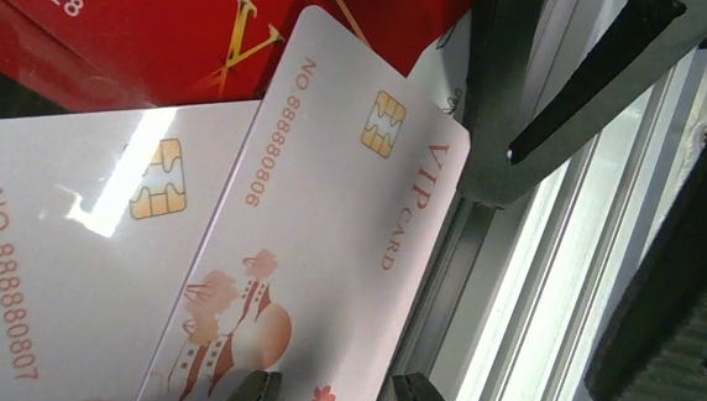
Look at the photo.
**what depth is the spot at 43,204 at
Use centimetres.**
7.0 centimetres

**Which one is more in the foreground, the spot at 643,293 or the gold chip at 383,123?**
the spot at 643,293

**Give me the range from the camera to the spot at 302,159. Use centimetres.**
9.6 centimetres

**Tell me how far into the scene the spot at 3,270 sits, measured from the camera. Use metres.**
0.068 metres

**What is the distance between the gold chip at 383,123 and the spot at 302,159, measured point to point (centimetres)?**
2.0 centimetres

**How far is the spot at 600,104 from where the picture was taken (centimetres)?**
12.9 centimetres

